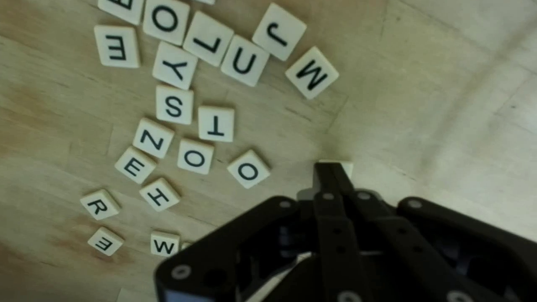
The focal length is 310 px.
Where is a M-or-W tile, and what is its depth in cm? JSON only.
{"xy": [312, 73], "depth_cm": 14.5}
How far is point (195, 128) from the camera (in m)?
0.169
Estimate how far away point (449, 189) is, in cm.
17.6
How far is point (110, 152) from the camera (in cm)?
18.1
